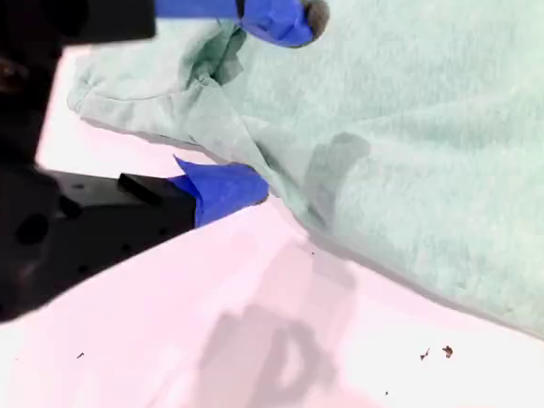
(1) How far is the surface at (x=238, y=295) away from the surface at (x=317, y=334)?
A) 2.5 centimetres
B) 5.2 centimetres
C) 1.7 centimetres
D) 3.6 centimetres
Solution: D
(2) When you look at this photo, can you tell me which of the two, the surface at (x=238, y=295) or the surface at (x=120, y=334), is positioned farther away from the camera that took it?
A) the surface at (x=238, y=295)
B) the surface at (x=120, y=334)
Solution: B
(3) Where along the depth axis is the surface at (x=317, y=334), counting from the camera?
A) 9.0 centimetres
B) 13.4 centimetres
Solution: B
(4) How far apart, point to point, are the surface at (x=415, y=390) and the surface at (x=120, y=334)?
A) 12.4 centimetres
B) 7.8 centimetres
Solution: A
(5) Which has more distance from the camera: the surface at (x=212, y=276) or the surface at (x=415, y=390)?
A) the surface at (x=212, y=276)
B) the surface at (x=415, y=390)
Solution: A
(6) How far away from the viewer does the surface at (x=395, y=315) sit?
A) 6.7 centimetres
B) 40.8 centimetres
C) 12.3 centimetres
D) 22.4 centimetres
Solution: C
